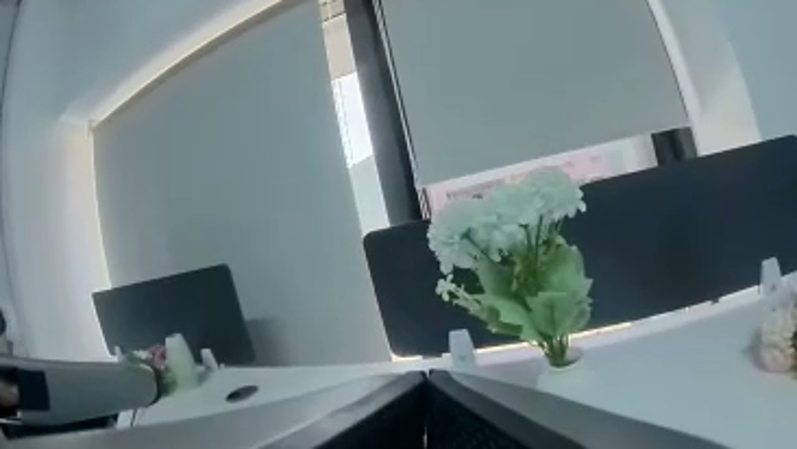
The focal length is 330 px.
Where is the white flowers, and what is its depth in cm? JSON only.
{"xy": [515, 236], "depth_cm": 24.1}
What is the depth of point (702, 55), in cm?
56.6
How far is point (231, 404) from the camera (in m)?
0.500
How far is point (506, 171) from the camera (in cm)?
76.6
